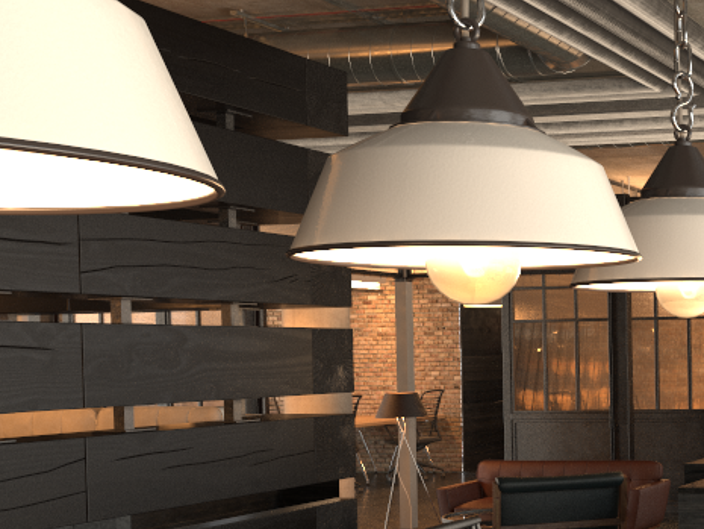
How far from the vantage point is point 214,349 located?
5.52m

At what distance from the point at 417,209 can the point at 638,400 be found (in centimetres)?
1044

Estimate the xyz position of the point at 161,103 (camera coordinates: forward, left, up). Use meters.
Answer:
(0.84, 0.10, 0.09)

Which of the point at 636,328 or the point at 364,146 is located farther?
the point at 636,328

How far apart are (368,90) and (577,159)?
23.6 ft

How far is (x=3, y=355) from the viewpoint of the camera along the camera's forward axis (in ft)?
15.6

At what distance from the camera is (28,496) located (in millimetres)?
4781

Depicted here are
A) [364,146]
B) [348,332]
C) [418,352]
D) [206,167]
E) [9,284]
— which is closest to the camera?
[206,167]

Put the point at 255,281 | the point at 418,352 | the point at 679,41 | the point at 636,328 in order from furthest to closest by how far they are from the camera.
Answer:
the point at 418,352 > the point at 636,328 > the point at 255,281 > the point at 679,41

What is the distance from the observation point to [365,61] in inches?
256

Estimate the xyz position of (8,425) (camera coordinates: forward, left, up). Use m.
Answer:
(6.57, 1.38, -0.72)

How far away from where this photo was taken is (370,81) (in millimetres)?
6575

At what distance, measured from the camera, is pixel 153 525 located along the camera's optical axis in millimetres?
5284

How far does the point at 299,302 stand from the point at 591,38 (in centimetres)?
170

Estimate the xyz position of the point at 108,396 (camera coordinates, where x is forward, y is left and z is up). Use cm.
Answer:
(508, 77, -47)

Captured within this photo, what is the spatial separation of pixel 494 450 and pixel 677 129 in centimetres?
1545

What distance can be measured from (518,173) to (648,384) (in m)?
10.4

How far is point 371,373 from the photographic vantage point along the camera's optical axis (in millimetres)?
17303

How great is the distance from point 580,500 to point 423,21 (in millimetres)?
2658

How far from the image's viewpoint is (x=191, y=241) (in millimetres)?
5460

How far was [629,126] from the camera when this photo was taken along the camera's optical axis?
7.13 m

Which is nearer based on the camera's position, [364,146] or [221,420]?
[364,146]

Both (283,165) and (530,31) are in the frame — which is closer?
(530,31)
